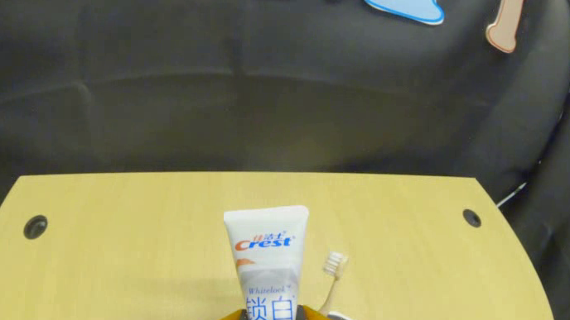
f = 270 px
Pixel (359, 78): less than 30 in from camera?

yes

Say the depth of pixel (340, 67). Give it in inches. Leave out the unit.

16.7

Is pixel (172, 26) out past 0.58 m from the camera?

no

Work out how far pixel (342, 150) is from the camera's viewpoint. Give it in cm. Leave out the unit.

54.5

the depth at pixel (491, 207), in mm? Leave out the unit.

506

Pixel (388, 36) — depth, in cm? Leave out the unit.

37.5

